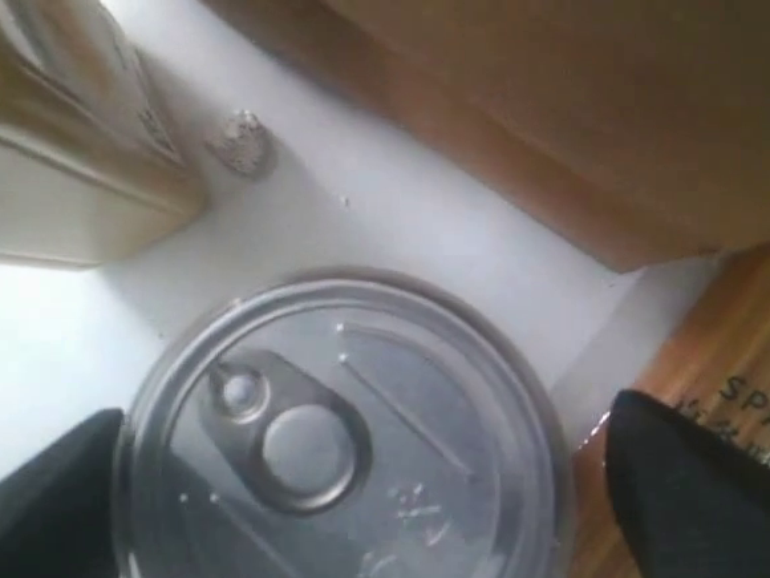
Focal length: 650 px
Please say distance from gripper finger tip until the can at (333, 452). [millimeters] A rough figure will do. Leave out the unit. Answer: 17
